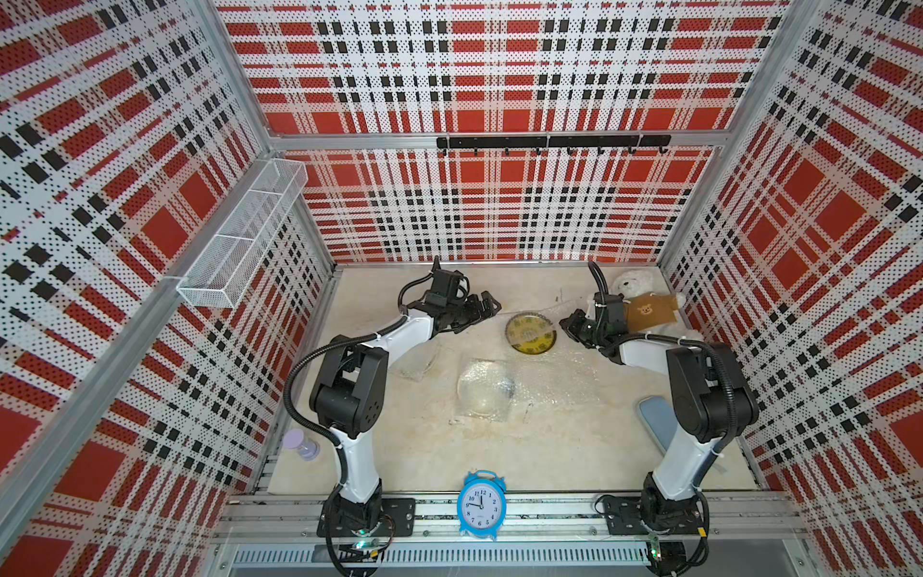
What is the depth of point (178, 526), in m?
0.650
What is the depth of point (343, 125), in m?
0.899
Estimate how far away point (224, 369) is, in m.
0.771
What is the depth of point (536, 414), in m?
0.899
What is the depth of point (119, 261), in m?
0.551
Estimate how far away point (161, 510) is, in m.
0.615
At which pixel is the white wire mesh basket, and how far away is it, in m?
(219, 278), 0.694 m
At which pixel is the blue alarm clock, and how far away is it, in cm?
(481, 497), 75.0 cm
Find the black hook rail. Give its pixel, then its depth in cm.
(568, 143), 90.4 cm
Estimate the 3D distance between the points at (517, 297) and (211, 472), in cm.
86.8
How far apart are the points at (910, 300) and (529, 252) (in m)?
0.895
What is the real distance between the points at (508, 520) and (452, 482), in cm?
14.3
